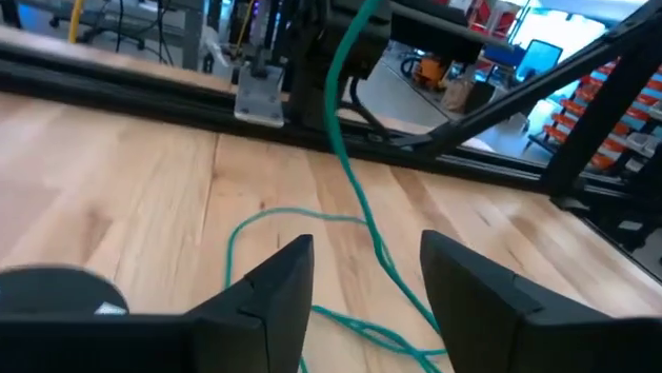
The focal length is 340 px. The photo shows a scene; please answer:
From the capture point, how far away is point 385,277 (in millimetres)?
235

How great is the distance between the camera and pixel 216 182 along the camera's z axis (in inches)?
10.68

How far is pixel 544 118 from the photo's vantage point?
12.227 ft

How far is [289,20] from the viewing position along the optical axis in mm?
335

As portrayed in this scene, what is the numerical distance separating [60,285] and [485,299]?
14.7 centimetres

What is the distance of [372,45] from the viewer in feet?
1.069

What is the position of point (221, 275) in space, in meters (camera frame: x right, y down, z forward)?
(-0.063, 0.051, 0.196)

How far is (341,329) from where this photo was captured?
18.8cm

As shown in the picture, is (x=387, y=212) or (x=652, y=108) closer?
(x=387, y=212)

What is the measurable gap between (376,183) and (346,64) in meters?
0.123

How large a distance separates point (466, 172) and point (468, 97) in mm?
4131

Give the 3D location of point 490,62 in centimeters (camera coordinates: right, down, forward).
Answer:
(192.3, -148.6, 406.6)

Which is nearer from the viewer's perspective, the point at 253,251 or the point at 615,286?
the point at 253,251

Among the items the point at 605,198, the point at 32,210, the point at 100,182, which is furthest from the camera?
the point at 605,198

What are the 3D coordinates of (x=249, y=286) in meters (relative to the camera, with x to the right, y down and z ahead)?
(-0.016, 0.020, 0.069)

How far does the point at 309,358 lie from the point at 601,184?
0.589 m

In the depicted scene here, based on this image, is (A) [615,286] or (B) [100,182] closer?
(B) [100,182]

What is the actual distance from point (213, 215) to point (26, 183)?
0.368ft

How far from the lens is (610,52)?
37.7 centimetres

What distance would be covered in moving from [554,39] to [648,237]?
4.222m

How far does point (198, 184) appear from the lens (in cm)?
26.3

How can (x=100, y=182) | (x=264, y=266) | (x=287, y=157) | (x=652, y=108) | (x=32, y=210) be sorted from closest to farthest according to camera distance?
1. (x=264, y=266)
2. (x=32, y=210)
3. (x=100, y=182)
4. (x=287, y=157)
5. (x=652, y=108)

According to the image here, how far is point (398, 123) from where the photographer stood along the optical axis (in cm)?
55.0
